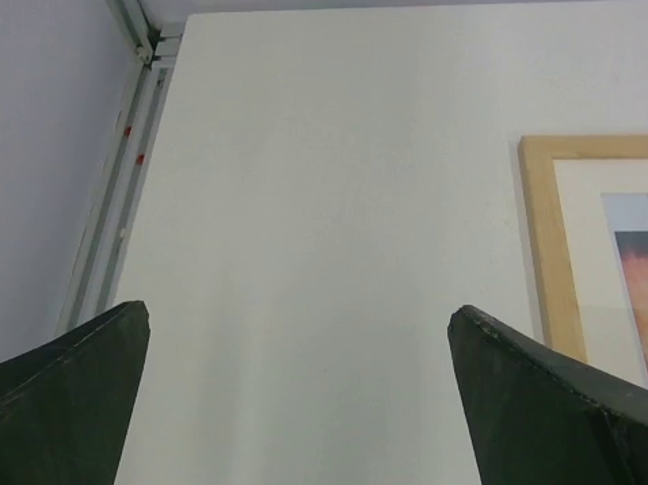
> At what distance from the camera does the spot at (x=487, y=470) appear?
0.122 m
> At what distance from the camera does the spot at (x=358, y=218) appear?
0.442 m
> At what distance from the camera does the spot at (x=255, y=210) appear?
0.454 m
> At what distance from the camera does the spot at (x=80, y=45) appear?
0.506 m
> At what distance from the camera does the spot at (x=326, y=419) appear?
0.367 m
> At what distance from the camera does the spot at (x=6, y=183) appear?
0.404 m
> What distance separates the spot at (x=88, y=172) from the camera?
0.521 m
